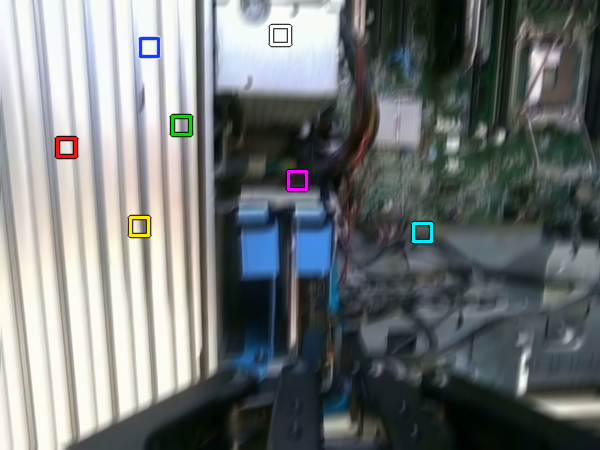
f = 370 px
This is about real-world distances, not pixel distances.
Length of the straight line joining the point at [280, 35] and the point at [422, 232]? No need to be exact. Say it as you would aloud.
Twenty-six centimetres
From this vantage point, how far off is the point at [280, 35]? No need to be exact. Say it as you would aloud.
Eighteen centimetres
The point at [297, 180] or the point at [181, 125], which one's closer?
The point at [297, 180]
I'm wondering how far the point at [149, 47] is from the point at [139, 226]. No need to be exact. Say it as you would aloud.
Sixteen centimetres
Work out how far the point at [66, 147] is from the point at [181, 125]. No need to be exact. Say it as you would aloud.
Ten centimetres
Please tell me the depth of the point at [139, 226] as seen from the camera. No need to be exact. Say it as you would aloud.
Thirty-four centimetres
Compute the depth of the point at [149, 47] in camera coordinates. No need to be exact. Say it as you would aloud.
Thirty-two centimetres
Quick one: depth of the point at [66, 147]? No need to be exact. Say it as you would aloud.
Thirty-two centimetres
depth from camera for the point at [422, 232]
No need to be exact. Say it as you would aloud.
Thirty-eight centimetres
